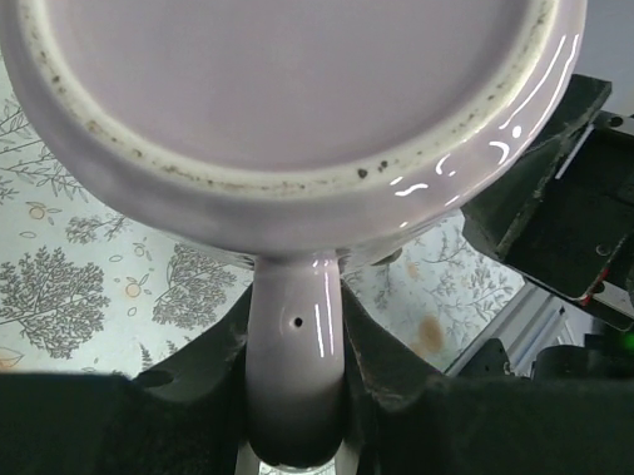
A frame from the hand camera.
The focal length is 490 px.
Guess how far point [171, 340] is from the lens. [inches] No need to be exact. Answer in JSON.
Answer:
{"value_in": 12}
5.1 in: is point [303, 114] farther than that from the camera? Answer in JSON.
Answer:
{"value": false}
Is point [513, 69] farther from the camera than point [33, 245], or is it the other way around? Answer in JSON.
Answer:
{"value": "point [33, 245]"}
